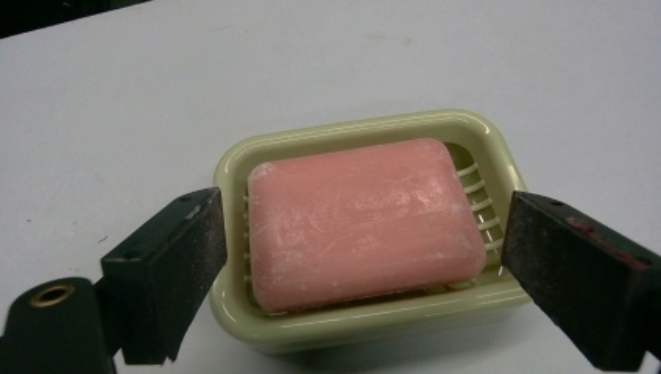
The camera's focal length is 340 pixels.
Judging from the image, the pink soap bar is about 7.6 cm long.
The estimated width of the pink soap bar is 5.2 cm.
The camera sees the pink soap bar at a depth of 11.2 cm.
The estimated depth of the pale green soap dish from the camera is 11.0 cm.
